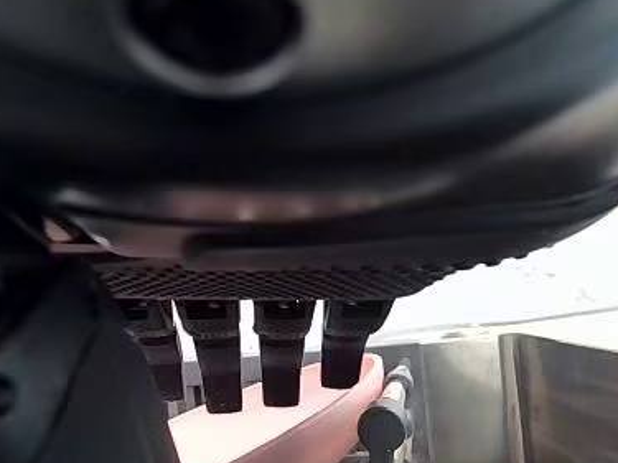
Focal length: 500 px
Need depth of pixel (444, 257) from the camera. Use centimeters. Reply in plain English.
The depth is 7.0 cm.
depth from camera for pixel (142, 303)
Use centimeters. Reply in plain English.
Maybe 9.1 cm.
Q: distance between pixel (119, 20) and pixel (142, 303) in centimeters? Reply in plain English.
approx 5.4 cm
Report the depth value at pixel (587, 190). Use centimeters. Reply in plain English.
Estimated at 6.5 cm.
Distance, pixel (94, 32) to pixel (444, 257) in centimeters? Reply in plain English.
Around 5.0 cm.
